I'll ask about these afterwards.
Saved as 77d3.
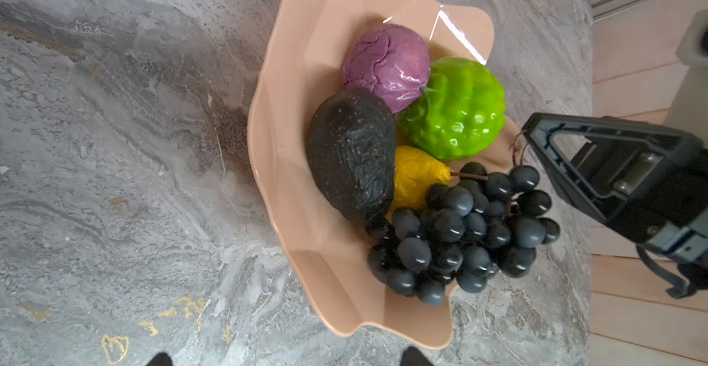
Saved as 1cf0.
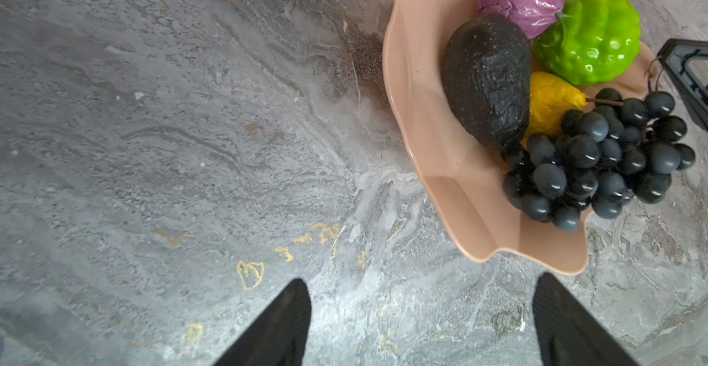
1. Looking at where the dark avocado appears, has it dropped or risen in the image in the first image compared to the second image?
dropped
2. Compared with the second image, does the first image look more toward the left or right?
right
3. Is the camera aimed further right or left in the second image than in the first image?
left
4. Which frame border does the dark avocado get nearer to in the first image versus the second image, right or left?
left
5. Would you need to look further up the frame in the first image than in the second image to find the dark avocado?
no
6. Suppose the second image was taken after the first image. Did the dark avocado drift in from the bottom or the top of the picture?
the bottom
